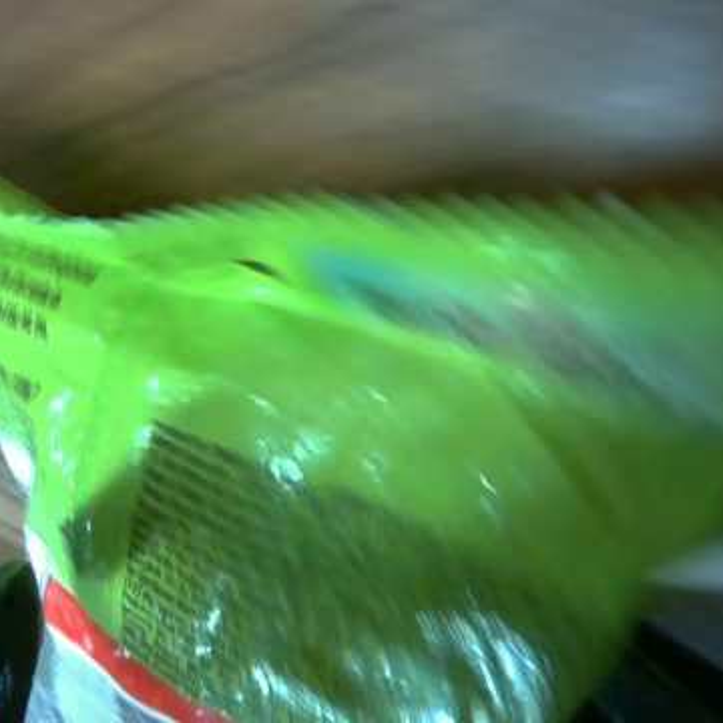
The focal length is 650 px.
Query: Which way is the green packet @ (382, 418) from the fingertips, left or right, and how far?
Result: 0.012 m to the right
